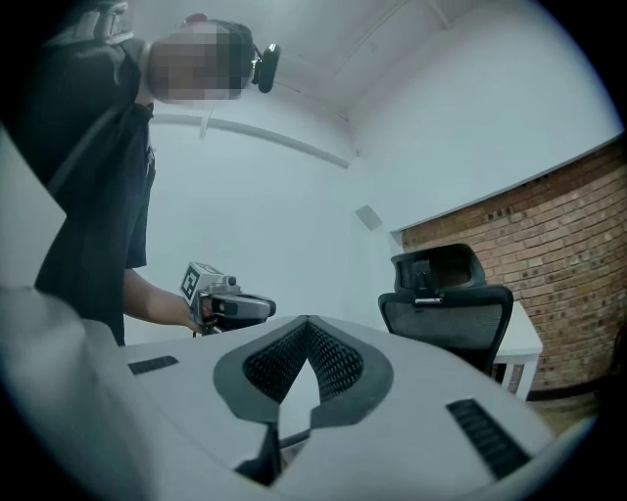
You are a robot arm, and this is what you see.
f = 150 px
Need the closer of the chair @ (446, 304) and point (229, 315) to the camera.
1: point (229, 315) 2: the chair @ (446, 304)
1: point (229, 315)
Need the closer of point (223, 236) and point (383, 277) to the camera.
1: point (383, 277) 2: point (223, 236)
2: point (223, 236)
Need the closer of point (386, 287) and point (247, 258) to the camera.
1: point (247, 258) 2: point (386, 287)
1: point (247, 258)
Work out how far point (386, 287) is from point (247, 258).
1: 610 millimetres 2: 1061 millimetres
2: 1061 millimetres
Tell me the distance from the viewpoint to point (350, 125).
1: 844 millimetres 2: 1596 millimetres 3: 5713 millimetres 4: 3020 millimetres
2: 1596 millimetres
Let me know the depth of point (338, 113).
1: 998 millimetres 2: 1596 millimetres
2: 1596 millimetres
